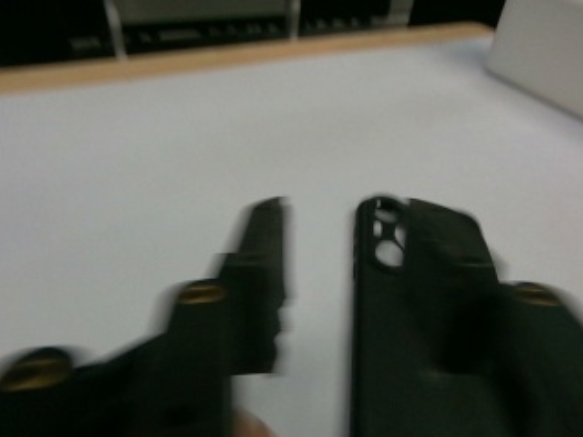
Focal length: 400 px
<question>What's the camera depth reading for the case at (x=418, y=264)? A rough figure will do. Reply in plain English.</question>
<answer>I'd say 0.09 meters.</answer>
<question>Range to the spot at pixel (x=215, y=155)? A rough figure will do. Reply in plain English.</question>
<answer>Roughly 0.29 meters from the viewpoint.</answer>
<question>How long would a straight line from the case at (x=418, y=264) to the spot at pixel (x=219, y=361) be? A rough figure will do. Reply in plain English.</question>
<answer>About 0.05 meters apart.</answer>
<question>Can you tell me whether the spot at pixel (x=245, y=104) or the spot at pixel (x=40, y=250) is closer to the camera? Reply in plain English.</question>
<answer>That would be the spot at pixel (x=40, y=250).</answer>
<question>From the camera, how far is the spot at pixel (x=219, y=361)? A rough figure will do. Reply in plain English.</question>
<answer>About 0.06 meters.</answer>
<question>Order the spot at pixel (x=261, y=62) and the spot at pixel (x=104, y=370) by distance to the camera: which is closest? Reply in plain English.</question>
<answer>The spot at pixel (x=104, y=370) is nearer.</answer>
